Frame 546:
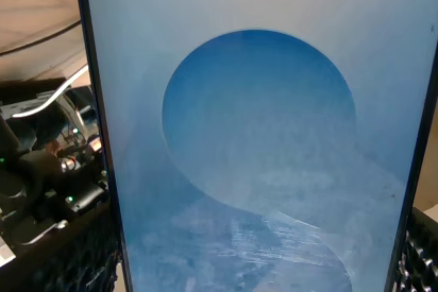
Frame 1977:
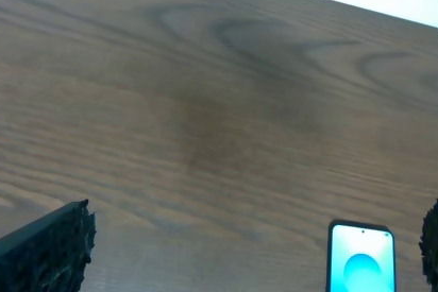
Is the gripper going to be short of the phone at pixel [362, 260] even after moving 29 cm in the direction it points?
no
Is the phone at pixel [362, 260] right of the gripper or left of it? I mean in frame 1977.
right
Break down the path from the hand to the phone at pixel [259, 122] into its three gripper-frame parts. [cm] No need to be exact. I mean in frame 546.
right: 0 cm, up: 3 cm, back: 0 cm
